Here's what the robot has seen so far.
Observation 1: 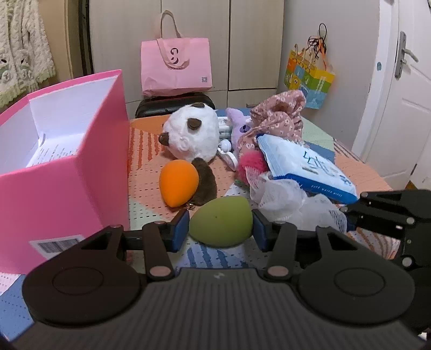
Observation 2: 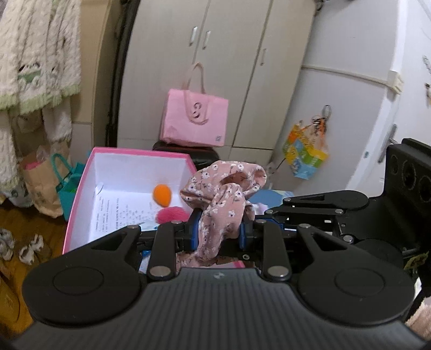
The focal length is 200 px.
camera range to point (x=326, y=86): 97.2 cm.
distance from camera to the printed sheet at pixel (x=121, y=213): 36.1 cm.
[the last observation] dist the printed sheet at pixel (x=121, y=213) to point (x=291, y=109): 123.0 cm.
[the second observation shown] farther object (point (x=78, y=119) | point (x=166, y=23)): Point (x=78, y=119).
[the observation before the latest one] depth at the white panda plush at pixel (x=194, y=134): 22.4 cm.
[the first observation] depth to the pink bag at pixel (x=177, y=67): 78.9 cm.
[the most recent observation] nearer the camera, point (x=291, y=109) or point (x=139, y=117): Point (x=139, y=117).
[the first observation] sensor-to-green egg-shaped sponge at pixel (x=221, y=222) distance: 14.0 cm.
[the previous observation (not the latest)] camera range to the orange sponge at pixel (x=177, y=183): 18.2 cm.
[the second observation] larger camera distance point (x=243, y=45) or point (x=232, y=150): Point (x=232, y=150).
